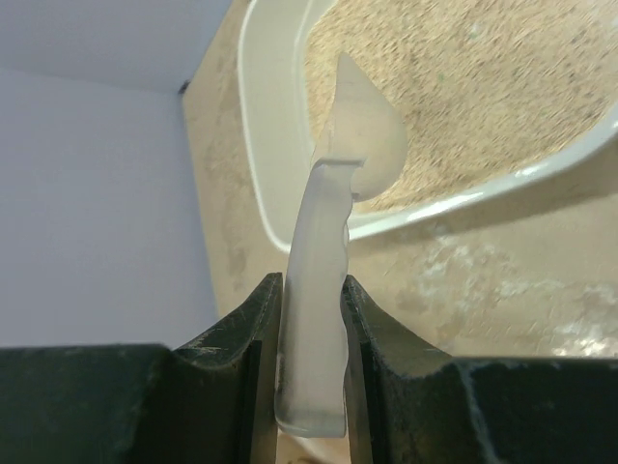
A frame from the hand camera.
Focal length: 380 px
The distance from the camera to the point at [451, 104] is 299 millimeters.
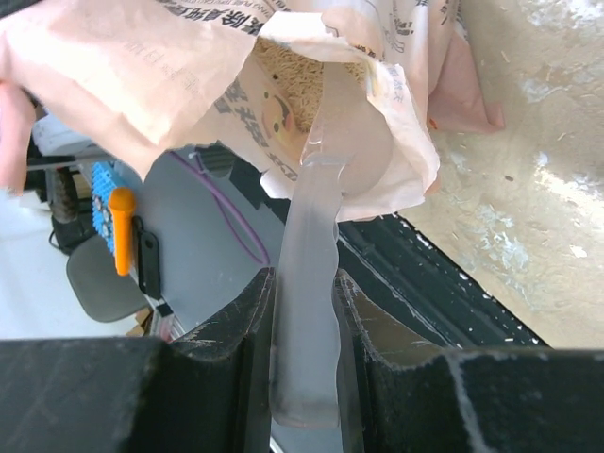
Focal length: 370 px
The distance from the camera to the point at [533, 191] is 265 millimeters.
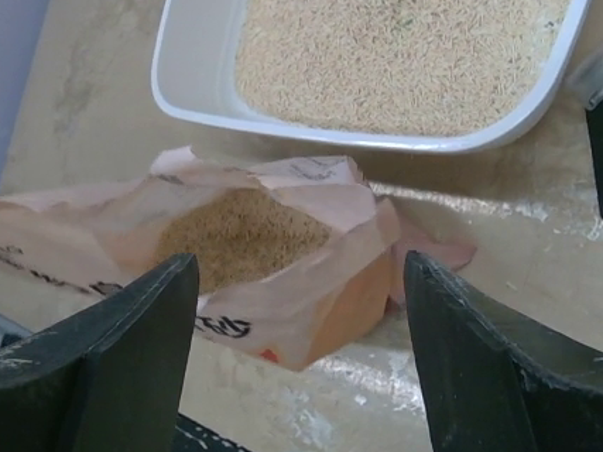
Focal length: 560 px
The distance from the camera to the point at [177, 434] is 507 millimeters.
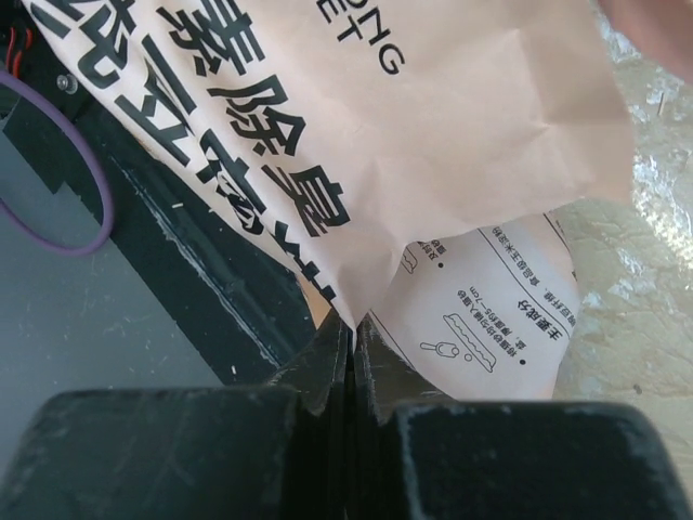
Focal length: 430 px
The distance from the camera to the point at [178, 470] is 30 millimeters.
